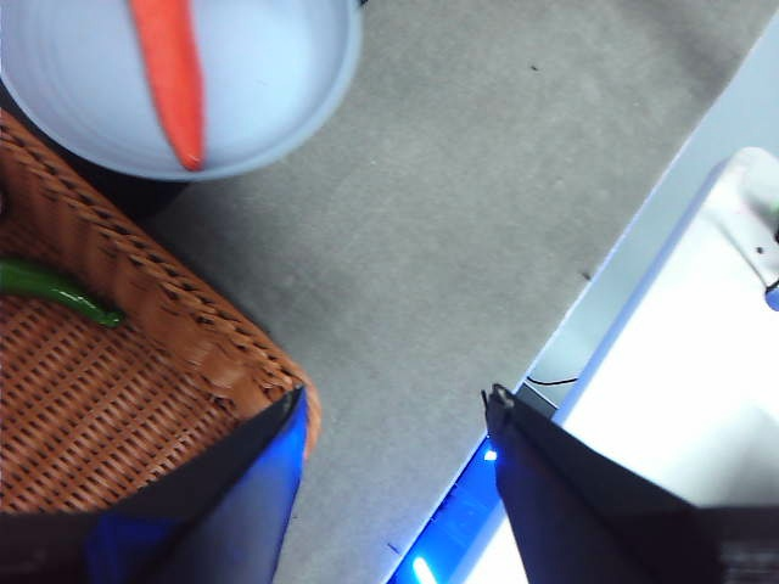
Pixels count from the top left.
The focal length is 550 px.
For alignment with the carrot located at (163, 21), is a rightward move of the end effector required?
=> no
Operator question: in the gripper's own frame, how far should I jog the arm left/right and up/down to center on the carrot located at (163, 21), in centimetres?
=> 14.5 left, 10.9 up
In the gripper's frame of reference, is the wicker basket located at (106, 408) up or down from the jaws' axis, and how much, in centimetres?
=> 9.8 down
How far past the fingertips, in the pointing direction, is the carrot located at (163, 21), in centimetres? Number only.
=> 26.5
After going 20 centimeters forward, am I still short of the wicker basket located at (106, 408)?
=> no
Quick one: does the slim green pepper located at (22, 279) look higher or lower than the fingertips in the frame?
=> higher
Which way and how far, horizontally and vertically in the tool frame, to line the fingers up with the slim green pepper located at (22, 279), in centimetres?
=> 20.0 left, 2.5 down
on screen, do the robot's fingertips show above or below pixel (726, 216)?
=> below
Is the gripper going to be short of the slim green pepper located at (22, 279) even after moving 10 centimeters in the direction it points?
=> yes
